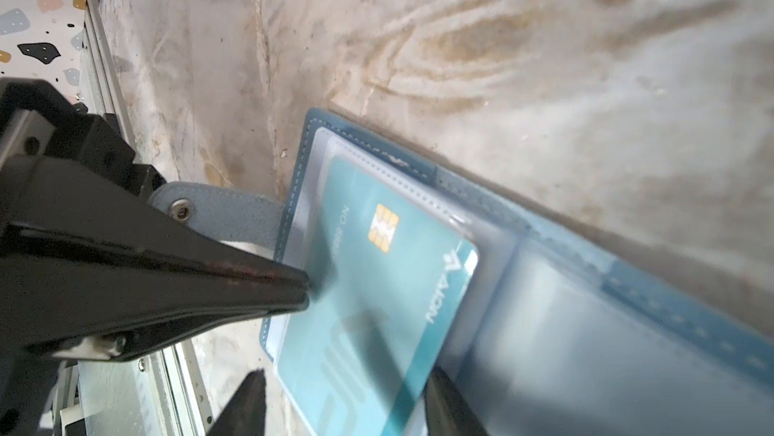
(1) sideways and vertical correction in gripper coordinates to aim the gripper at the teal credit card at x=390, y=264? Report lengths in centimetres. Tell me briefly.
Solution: You'd move 1.3 cm to the right and 2.5 cm up.
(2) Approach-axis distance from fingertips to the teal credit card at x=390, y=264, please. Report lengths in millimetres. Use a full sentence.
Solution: Only counting the approach direction, the teal credit card at x=390, y=264 is forward of the fingertip plane by 16 mm.
